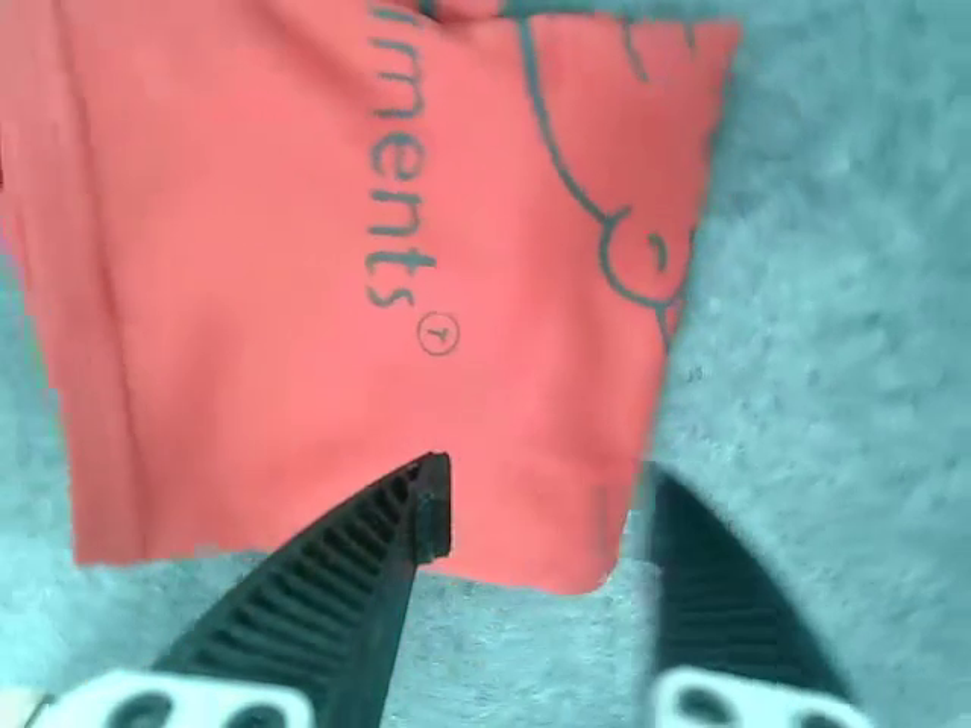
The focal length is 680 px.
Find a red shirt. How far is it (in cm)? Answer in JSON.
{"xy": [333, 275], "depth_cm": 18.6}
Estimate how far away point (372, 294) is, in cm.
18.8
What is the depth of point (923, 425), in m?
0.203
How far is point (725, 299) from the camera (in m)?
0.190
